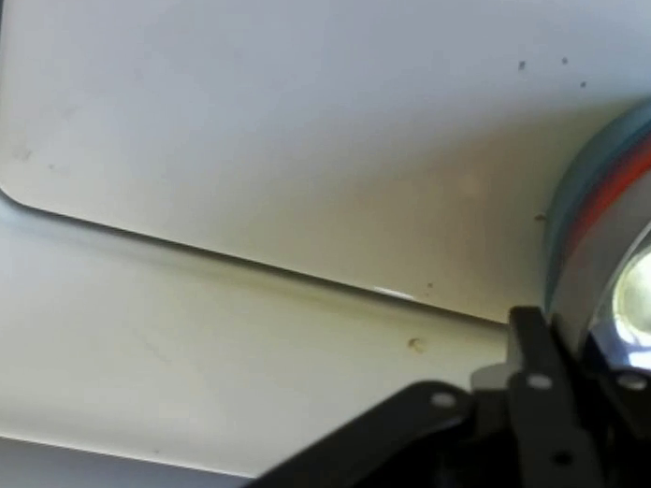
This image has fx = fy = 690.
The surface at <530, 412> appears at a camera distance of 10.9 cm.
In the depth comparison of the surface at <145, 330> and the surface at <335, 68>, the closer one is the surface at <335, 68>.
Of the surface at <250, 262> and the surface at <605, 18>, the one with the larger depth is the surface at <250, 262>.
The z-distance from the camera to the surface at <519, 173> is 23.0 cm.
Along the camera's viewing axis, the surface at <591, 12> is 21.0 cm out.
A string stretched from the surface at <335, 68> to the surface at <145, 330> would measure 11.4 cm.
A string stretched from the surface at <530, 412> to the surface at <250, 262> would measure 15.0 cm.
